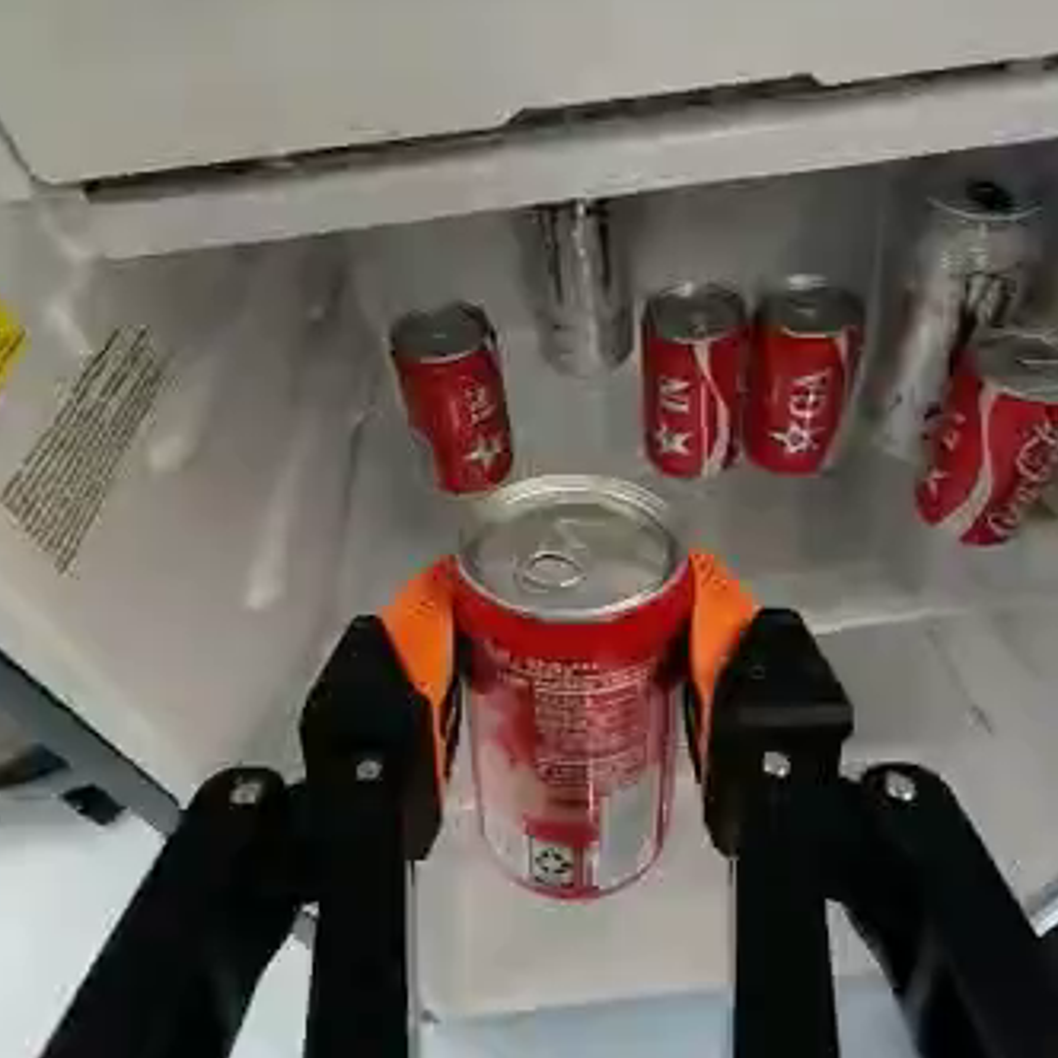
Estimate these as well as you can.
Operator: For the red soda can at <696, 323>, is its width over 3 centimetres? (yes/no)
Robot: Yes.
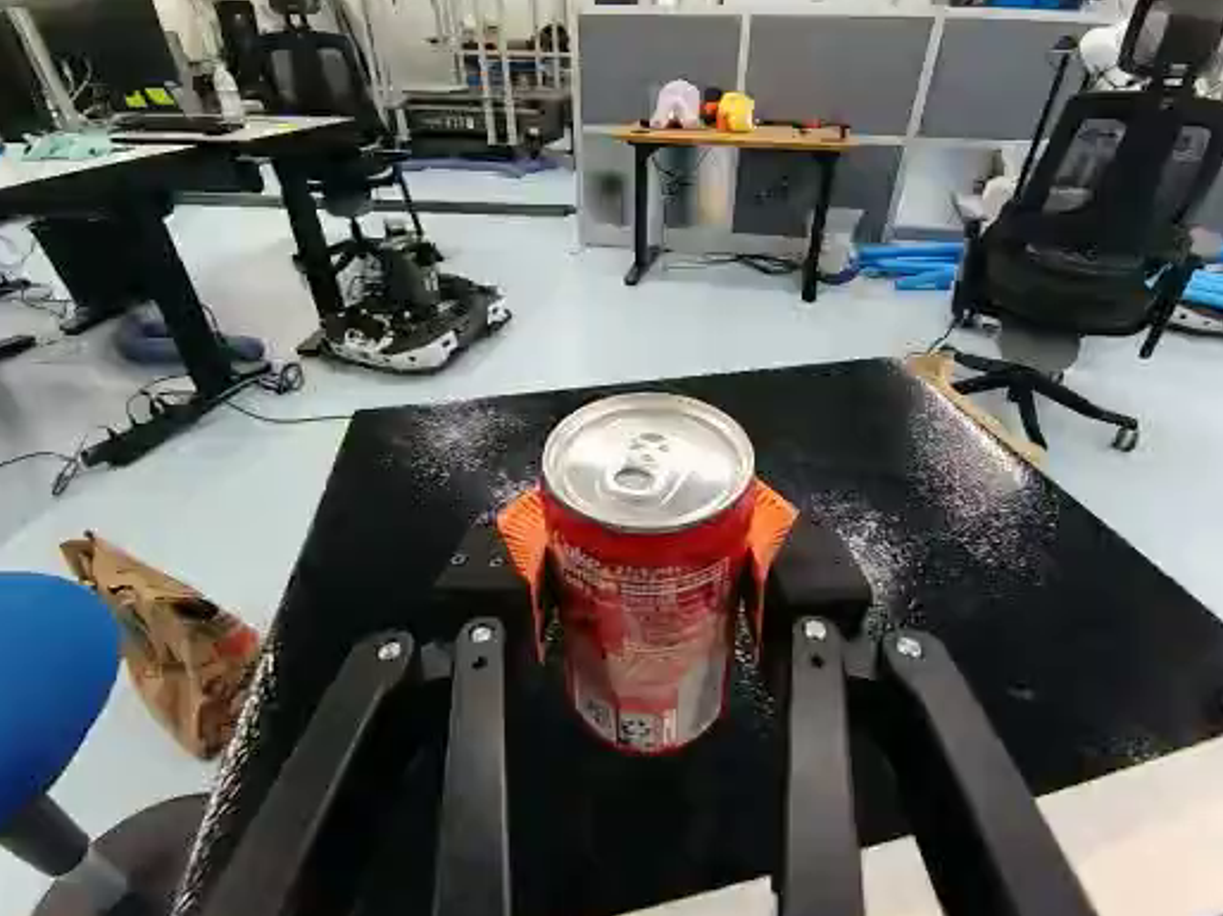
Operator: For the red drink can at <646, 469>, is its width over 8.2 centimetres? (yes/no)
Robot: No.
